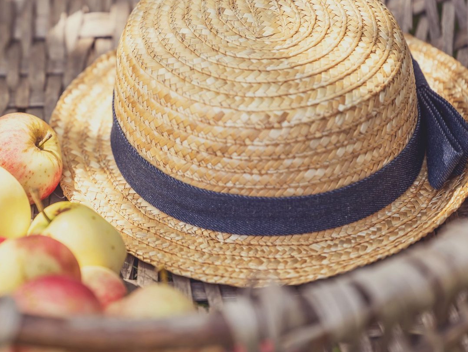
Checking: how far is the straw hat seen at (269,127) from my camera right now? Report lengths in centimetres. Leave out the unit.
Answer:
64.5
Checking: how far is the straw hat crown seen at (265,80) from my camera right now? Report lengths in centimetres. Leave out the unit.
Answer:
65.0
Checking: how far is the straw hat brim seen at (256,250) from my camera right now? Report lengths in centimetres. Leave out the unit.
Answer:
68.5
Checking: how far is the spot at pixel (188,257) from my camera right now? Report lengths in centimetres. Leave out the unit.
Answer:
68.9
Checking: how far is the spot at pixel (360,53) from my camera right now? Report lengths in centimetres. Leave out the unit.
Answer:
66.3
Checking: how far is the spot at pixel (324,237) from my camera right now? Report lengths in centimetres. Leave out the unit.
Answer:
68.7
